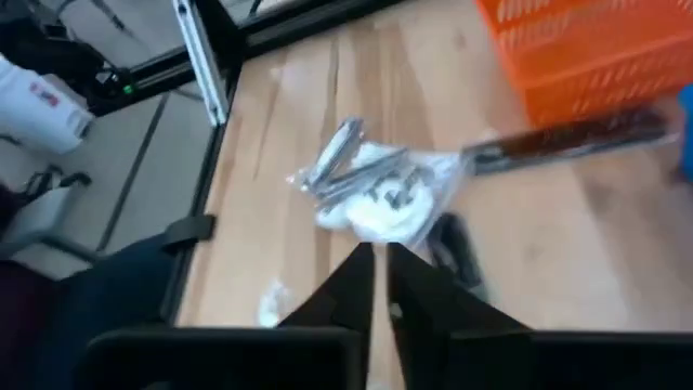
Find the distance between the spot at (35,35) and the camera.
About 439mm
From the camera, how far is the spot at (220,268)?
About 308mm
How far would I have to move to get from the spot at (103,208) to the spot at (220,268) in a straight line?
About 1883mm
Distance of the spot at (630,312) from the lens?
About 186mm
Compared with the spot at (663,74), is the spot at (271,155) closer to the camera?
No
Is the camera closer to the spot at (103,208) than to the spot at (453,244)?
No
